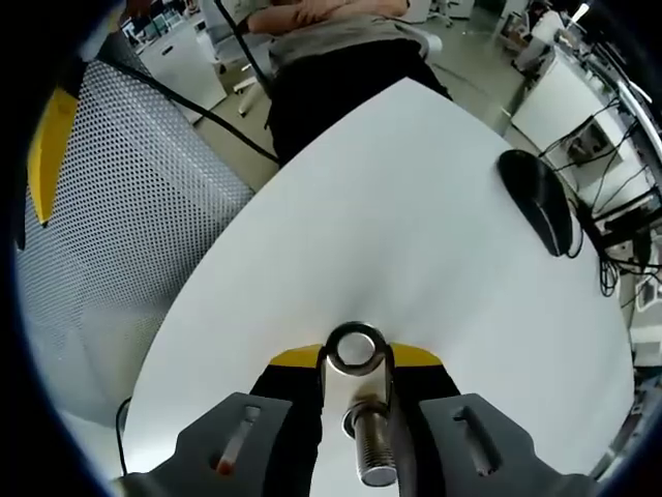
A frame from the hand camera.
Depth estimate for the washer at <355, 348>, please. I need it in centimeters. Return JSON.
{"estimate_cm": 13.0}
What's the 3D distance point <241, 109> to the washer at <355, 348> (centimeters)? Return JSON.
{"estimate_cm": 160.4}
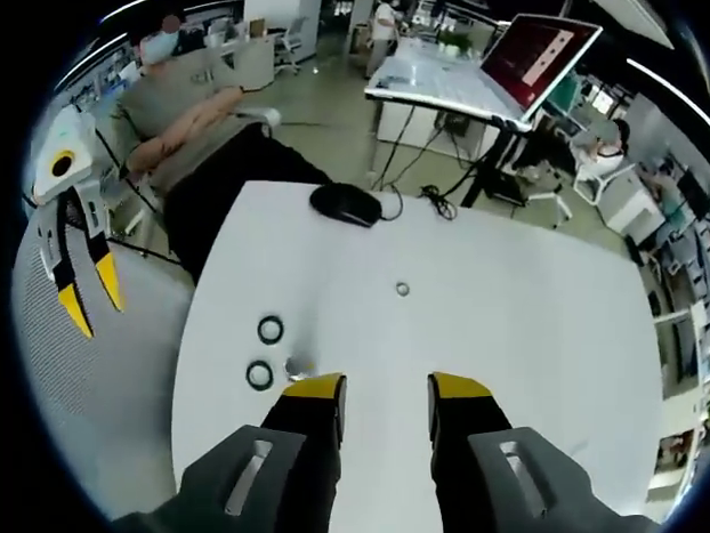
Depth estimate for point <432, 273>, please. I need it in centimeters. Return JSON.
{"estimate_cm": 32.5}
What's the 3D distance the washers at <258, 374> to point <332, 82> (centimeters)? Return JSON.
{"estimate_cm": 356.1}
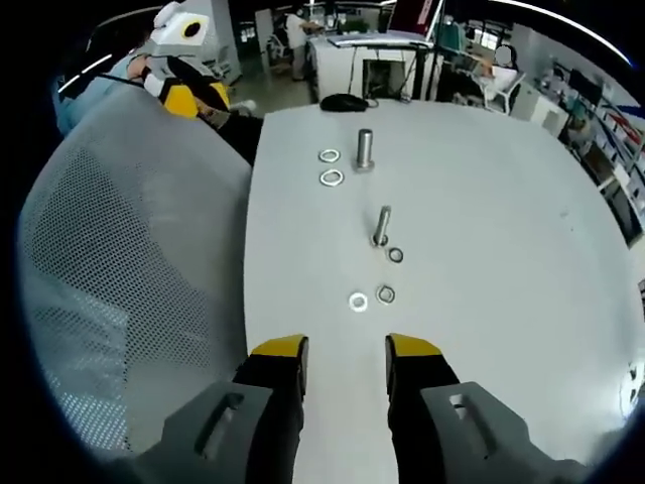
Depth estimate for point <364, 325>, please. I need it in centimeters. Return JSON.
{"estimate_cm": 19.5}
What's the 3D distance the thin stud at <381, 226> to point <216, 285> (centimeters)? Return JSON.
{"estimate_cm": 20.6}
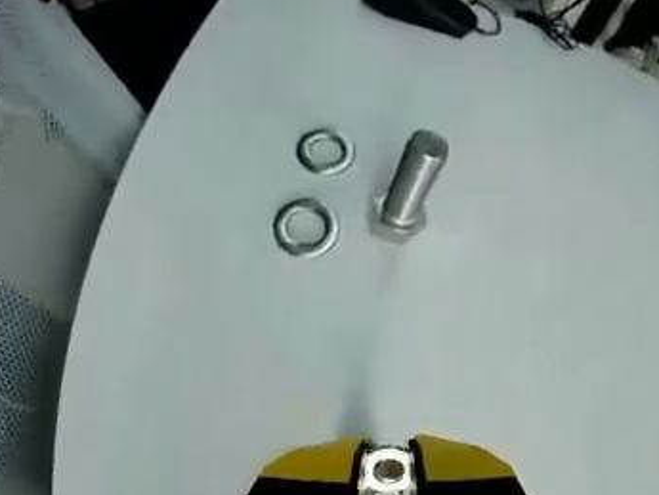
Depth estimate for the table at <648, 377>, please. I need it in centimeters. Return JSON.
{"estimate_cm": 19.7}
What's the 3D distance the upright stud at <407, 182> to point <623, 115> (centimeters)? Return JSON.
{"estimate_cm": 30.8}
